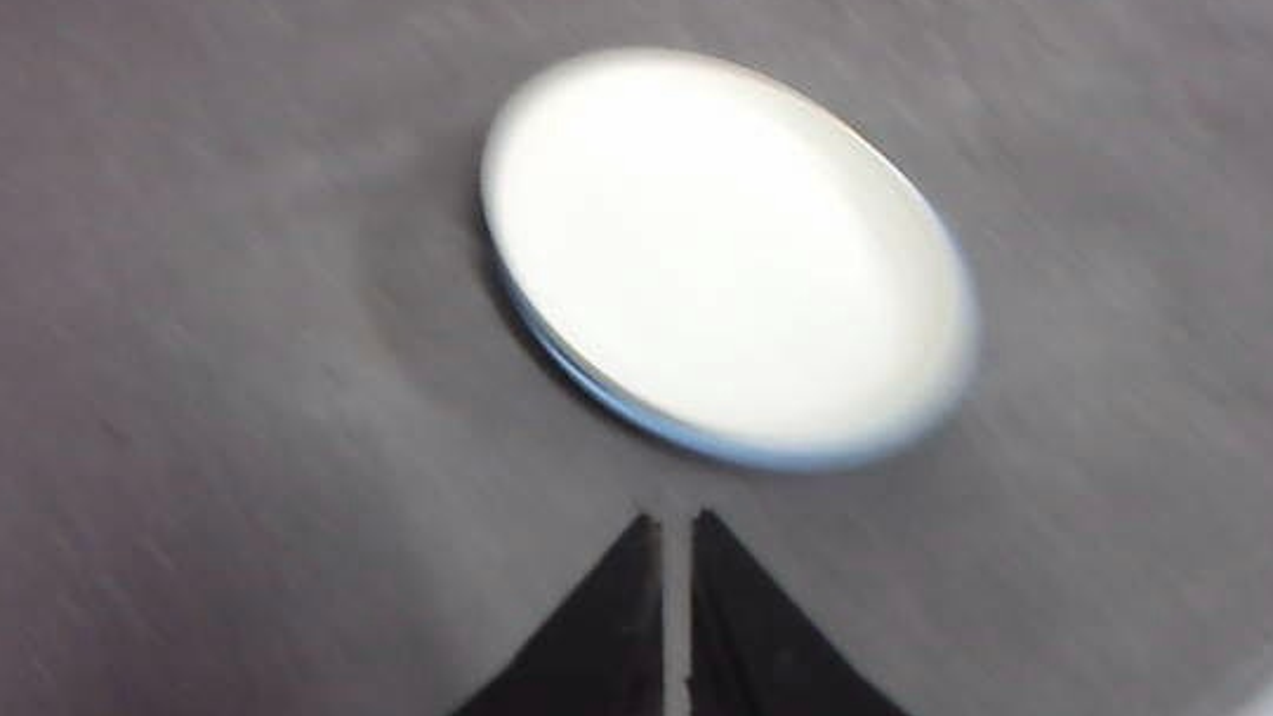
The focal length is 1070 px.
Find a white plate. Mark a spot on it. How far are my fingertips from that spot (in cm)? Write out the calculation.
Where the fingertips would meet: pixel (686, 545), depth ~ 12.3 cm
White plate: pixel (722, 253), depth ~ 47.6 cm
Ahead = object depth - fingertip depth = 47.6 - 12.3 = 35.3 cm
Right of the fingertips ~ 1.9 cm
Down from the fingertips ~ -4.6 cm
Total distance = sqrt(ahead**2 + right**2 + down**2) = sqrt(35.3**2 + 1.9**2 + (-4.6)**2) = 35.6 cm
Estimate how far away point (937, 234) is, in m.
0.496
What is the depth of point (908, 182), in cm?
50.9
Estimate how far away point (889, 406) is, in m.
0.434
